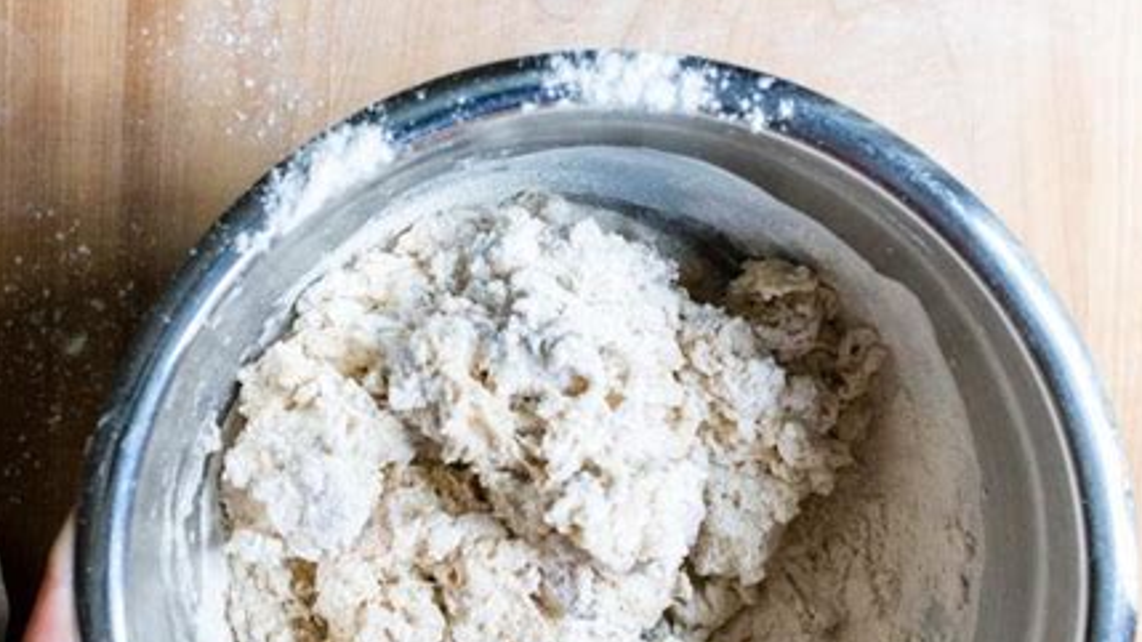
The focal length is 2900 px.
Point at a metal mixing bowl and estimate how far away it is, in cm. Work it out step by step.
Pixel: (1020, 624)
Opposite edges: (86, 632), (1124, 488)
Span in pixels = √((1124 - 86)² + (632 - 488)²) = 1048 px
Real span ≈ 26.6 cm
Distance from the camera = focal length × real span / span in pixels = 2900 × 26.6 / 1048 = 73.6 cm
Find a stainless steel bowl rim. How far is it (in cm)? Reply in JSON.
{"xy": [994, 275], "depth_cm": 72.9}
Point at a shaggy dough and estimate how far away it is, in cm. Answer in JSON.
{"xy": [509, 502], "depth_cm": 78.2}
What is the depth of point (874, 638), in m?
0.802
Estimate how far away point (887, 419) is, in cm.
80.9
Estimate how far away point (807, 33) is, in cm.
88.9
